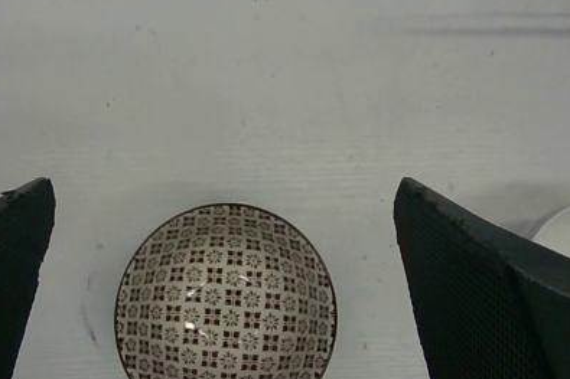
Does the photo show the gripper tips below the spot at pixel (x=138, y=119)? yes
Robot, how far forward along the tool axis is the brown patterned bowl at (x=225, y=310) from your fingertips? 6.5 cm
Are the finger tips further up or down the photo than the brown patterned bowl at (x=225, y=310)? up
